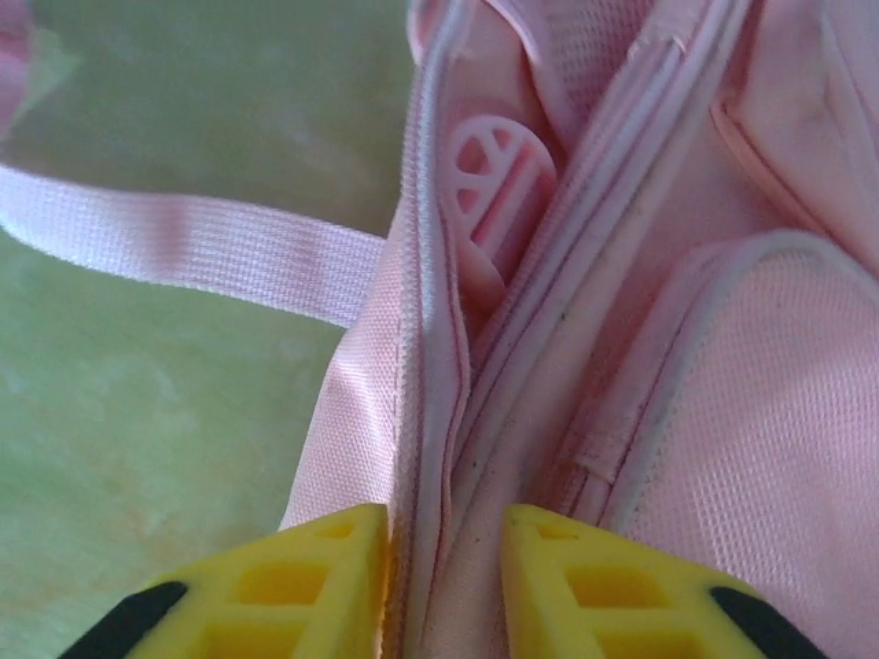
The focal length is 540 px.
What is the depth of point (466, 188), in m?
0.103
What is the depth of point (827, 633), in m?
0.127
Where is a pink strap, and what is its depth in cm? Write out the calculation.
Pixel: (179, 240)
Endpoints: (174, 285), (194, 196)
Span in pixels = √((194 - 174)² + (285 - 196)²) = 91 px
Real span ≈ 2.1 cm
Depth = focal length × real span / span in pixels = 540 × 2.1 / 91 = 12.5 cm
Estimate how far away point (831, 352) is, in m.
0.129
